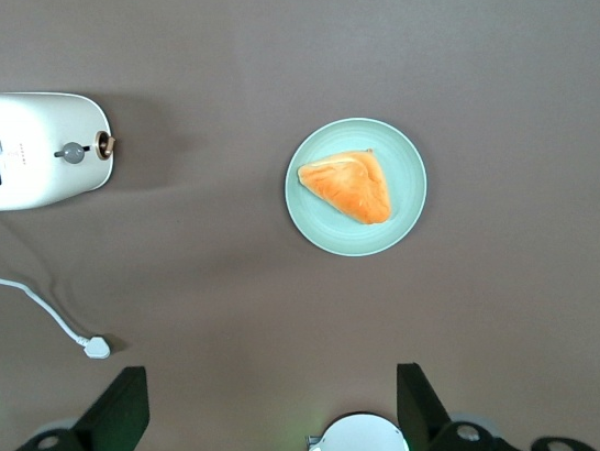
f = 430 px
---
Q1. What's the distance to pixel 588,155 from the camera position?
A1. 0.593 metres

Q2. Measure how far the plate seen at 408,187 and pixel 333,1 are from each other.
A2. 0.271 metres

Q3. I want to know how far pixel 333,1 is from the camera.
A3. 0.550 metres

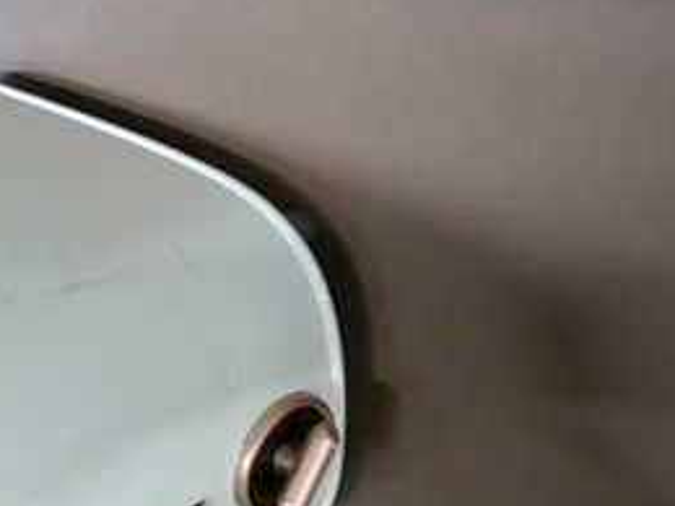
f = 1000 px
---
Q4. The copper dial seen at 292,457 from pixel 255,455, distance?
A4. 0.016 metres

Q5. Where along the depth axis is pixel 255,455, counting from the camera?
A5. 0.279 metres

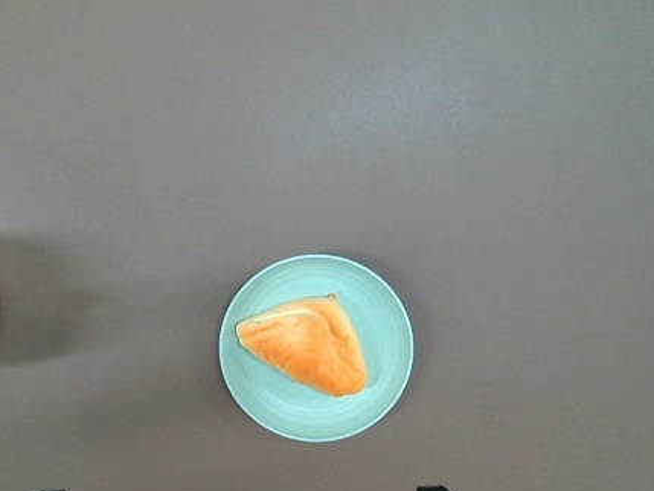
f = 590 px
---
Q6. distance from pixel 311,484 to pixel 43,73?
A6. 0.518 metres

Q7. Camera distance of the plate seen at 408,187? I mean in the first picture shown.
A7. 0.605 metres

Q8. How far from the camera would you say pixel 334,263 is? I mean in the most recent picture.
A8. 0.600 metres

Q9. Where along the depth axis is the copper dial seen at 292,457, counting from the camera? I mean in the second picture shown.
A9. 0.292 metres

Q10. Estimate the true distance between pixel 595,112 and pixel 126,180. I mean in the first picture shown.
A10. 0.675 metres

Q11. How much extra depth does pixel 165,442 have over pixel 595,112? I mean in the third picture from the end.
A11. 0.179 metres

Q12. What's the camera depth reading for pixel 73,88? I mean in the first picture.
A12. 0.593 metres

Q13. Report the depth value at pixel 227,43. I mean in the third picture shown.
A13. 0.590 metres

